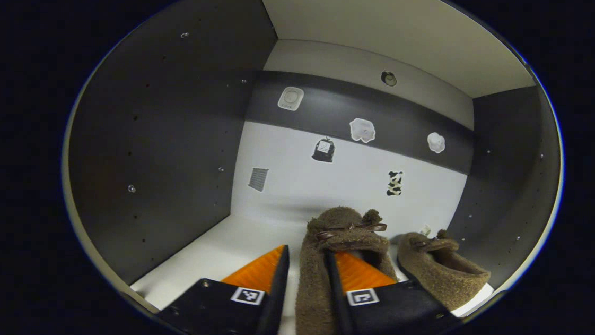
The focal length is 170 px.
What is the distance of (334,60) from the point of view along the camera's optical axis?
0.247 meters

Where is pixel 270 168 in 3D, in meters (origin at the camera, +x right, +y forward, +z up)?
(-0.047, 0.291, -0.002)

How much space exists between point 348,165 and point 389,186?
8.8cm

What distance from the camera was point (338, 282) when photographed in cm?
7.3

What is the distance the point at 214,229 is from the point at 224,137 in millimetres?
176

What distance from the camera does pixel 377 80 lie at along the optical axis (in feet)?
0.798

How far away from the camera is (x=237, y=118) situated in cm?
25.7

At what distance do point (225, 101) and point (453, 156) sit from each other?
427 millimetres

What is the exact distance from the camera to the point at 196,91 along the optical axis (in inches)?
5.62

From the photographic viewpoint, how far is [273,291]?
0.211 ft

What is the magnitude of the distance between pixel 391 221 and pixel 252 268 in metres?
0.286

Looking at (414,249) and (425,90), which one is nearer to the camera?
(414,249)

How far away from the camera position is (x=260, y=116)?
0.914 feet

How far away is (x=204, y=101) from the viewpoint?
0.165m

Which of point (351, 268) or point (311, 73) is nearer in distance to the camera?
point (351, 268)

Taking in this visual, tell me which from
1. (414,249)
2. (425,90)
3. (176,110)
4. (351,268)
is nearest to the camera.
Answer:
(351,268)

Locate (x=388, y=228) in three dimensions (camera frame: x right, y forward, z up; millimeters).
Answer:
(177, 279, -135)
